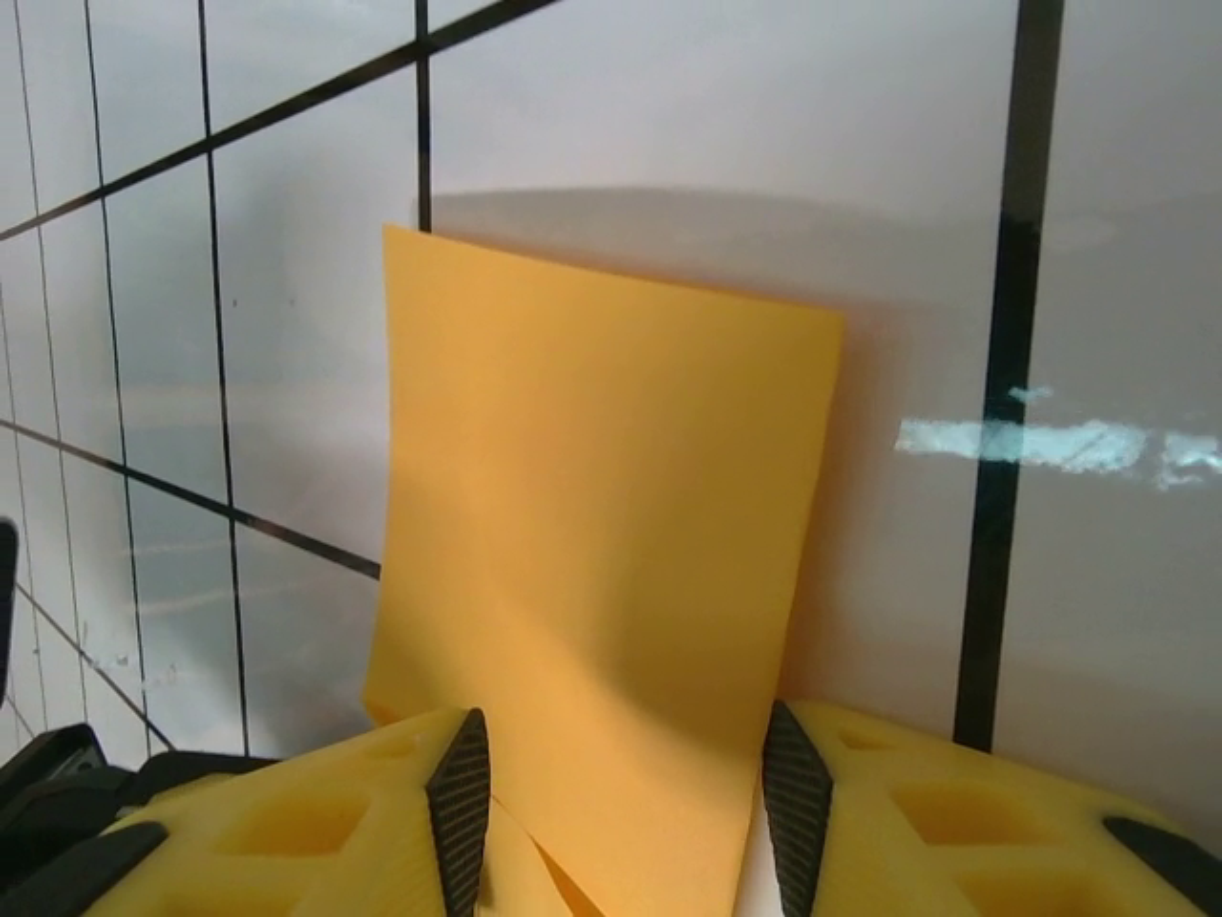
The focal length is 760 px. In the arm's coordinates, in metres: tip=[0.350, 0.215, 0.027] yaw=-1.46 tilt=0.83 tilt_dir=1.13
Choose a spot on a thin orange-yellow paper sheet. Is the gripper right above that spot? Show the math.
Thin orange-yellow paper sheet: pixel (608, 438)
Spot straight below the gripper: (681, 718)
Gap right in the picture ≈ -0.011 m
Gap up in the picture ≈ 0.037 m
Picture right, in the arm's axes = (cos(yaw), sin(yaw)) = (cos(-1.46), sin(-1.46)) = (0.111, -0.994)
Picture up, in the arm's axes = (-sin(yaw), cos(yaw)) = (0.994, 0.111)
Move = gap right × picture right + gap up × picture up = -0.011 × (0.111, -0.994) + 0.037 × (0.994, 0.111) = (0.036, 0.015) m
Goal = tip + move = (0.350, 0.215) + (0.036, 0.015) = (0.386, 0.230) m
Distance to move = √(0.036² + 0.015²) = 0.039 m
Lined up (within 0.02 m)? 0.039 ≥ 0.02, so no
